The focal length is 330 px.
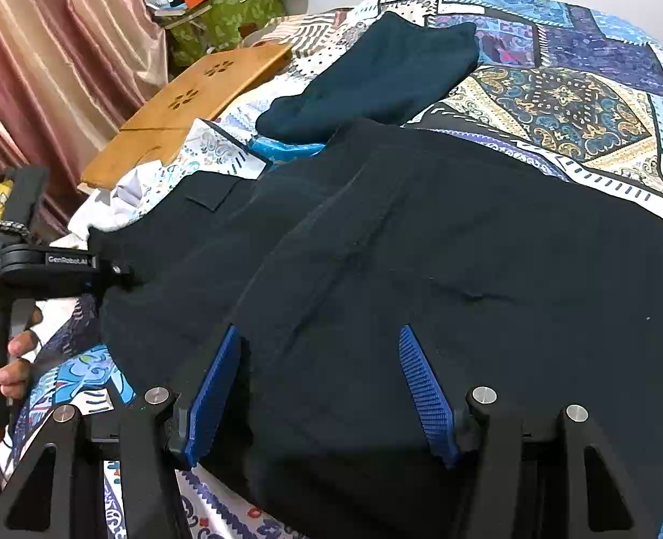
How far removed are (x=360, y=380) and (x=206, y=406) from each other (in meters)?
0.06

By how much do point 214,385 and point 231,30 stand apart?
1.55 meters

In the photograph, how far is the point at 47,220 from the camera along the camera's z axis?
3.839ft

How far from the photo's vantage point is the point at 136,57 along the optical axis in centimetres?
119.1

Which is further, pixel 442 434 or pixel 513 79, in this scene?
pixel 513 79

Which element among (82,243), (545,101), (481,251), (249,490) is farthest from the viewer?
(82,243)

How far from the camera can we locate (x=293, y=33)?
0.78m

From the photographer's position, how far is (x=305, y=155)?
0.37m

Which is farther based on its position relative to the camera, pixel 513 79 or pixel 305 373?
pixel 513 79

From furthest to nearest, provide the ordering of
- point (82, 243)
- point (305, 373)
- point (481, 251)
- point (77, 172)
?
point (77, 172) > point (82, 243) > point (481, 251) > point (305, 373)

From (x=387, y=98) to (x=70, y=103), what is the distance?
4.939ft

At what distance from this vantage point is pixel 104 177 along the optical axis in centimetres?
54.8

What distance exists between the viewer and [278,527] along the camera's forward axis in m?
0.09

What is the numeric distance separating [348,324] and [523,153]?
7.25 inches

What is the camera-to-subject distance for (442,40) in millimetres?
386

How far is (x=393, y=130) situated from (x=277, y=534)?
0.23 meters

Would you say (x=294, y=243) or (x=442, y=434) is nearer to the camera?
(x=442, y=434)

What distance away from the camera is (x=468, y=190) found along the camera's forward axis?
162mm

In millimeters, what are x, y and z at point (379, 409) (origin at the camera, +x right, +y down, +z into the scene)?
(17, 50, 110)

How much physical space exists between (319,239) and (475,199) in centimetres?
8.3

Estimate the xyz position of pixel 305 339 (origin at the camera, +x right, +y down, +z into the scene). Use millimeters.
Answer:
(-10, 28, 131)

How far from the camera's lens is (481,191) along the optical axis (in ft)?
0.52

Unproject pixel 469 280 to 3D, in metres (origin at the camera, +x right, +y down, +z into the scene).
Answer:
(0.060, 0.005, 0.137)
